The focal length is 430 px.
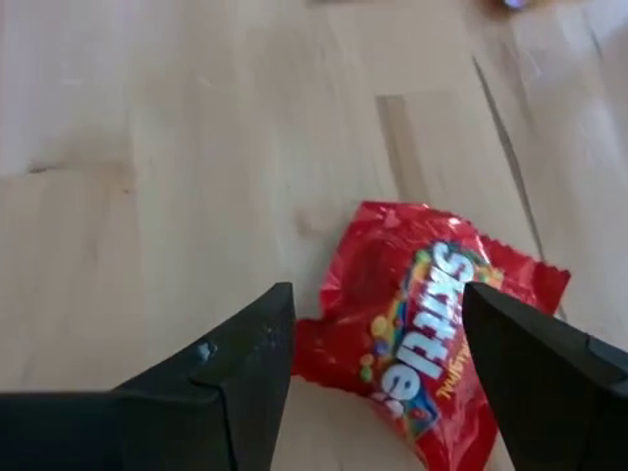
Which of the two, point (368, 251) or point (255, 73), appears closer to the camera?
point (368, 251)

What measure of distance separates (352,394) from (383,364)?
0.02 meters

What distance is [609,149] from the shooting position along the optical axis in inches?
6.03

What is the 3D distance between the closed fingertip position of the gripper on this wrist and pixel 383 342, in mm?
14

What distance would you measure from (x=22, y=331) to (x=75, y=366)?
0.064 ft

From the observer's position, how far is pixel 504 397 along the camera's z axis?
0.08 m

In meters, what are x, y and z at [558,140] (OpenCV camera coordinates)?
(0.093, -0.036, 0.154)

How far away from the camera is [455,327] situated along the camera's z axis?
0.12m

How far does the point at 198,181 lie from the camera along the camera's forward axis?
148 millimetres

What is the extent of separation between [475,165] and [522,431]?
99 millimetres

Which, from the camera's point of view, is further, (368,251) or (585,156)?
(585,156)

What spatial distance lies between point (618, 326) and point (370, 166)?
100 mm

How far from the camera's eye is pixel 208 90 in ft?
0.52

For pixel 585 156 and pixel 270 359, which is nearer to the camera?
pixel 270 359

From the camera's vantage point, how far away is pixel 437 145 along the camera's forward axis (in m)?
0.15

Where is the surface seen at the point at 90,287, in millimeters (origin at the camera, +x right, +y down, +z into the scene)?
(-68, 16, 137)

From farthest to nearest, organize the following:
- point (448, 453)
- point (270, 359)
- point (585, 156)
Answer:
point (585, 156) → point (448, 453) → point (270, 359)

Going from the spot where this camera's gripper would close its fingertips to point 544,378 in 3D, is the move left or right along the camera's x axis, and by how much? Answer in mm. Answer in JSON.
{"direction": "right", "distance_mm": 19}

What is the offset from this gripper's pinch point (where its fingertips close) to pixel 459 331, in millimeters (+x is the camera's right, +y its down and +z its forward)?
(22, 10, 11)

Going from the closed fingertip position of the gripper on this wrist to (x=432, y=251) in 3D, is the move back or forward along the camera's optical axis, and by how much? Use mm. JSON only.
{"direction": "forward", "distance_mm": 19}

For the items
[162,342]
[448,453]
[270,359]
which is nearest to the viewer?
[270,359]

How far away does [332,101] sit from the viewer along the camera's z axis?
158mm

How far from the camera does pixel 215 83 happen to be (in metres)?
0.16

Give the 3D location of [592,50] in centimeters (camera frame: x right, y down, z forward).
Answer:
(11.7, -7.8, 16.7)

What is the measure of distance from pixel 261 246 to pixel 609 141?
138 millimetres

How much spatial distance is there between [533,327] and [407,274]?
0.05m

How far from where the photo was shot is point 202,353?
0.221ft
